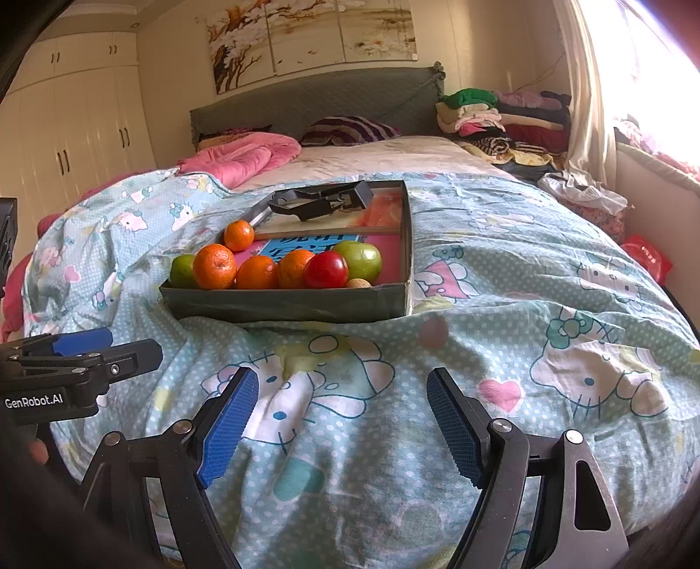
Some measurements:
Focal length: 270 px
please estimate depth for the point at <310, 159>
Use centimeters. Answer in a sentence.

The distance between the lens and the point at <310, 159> is 103.2 centimeters.

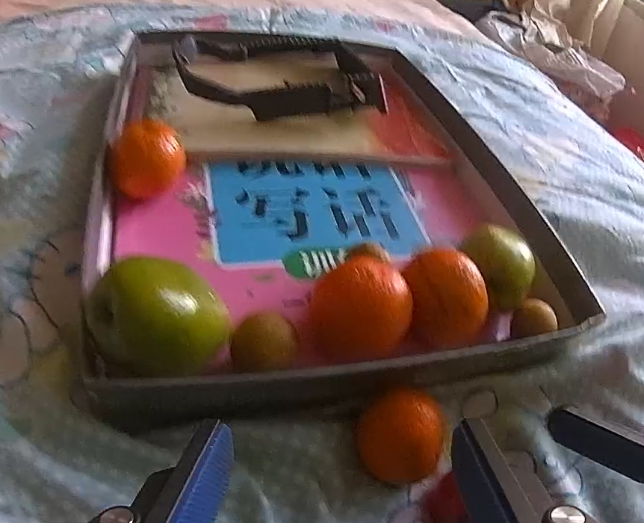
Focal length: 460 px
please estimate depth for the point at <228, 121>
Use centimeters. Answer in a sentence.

The distance between the lens and the point at <228, 121> is 27.4 centimeters.

